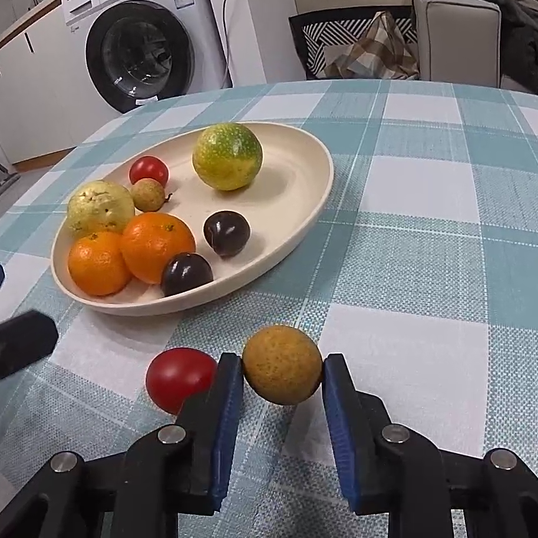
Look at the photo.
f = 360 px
- To bring the red tomato at pixel 180,372 to the small brown fruit at pixel 281,359, should the robot move it toward the left or the right side of the image?
- right
- In this gripper camera view, is the small brown fruit at pixel 281,359 too wide to fit between fingers that open to 0.06 m? Yes or no?
- no
- As seen in the frame, should the small brown fruit at pixel 281,359 be carried up or down to reach the washing machine at pixel 144,32?
- up
- To reach the small brown fruit at pixel 281,359, which way would the washing machine at pixel 144,32 need to slide across the image, right or left?
- right
- Picture-wise, does getting the washing machine at pixel 144,32 to the red tomato at pixel 180,372 require moving it down or up?
- down
- Looking at the small brown fruit at pixel 281,359, would the washing machine at pixel 144,32 have to come closer to the camera or go farther from it to end up there?
- closer
- Would carrying the red tomato at pixel 180,372 to the washing machine at pixel 144,32 move it farther from the camera or closer to the camera?
- farther
